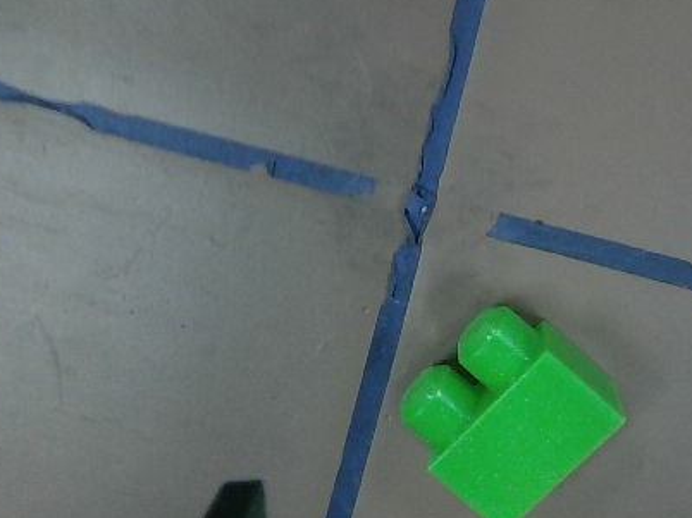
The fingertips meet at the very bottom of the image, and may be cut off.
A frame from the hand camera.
Let me know the depth of the green two-stud block. I need it in cm.
27.5 cm, roughly.
